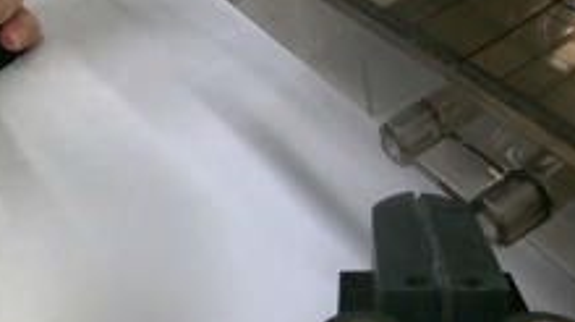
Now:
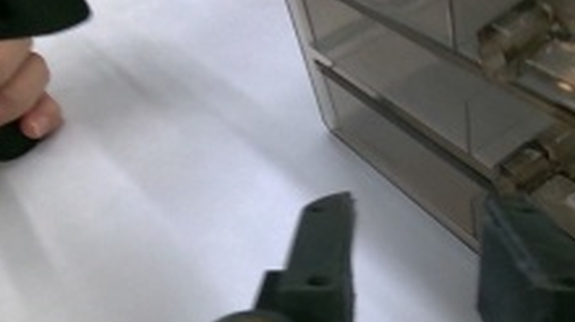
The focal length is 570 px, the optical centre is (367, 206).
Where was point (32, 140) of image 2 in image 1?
[10, 53]
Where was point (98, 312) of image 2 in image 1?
[85, 217]
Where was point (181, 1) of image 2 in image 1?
out of view
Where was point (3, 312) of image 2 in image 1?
out of view
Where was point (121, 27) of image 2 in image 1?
out of view
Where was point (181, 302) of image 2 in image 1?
[172, 207]
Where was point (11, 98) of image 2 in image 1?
out of view
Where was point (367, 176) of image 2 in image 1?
hidden
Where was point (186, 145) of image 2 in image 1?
[174, 61]
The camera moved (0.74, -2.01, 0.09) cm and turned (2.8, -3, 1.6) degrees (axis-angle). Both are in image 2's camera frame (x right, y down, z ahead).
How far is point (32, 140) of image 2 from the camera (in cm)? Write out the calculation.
Same point in image 1: (10, 53)
Lens distortion: small
Without the rotation = (10, 53) rotated by (-2.8, 3, -1.6) degrees = (50, 96)
Parallax in y = 96 - 140 = -44 px
Pixels from centre = 96 - 206 = -110 px
Depth = (focal length * move down - pixels from centre * move ahead) / parallax = (570 * (-2.01) - (-110) * 0.09) / (-44) = (-1145.7 - (-9.9)) / (-44) = -1135.8 / (-44) = 25.8 cm
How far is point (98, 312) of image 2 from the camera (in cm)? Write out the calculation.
Same point in image 1: (85, 217)
Lens distortion: small
Without the rotation = (85, 217) rotated by (-2.8, 3, -1.6) degrees = (121, 252)
Parallax in y = 252 - 312 = -60 px
Pixels from centre = 252 - 206 = 46 px
Depth = (focal length * move down - pixels from centre * move ahead) / parallax = (570 * (-2.01) - 46 * 0.09) / (-60) = (-1145.7 - 4.14) / (-60) = -1149.84 / (-60) = 19.2 cm
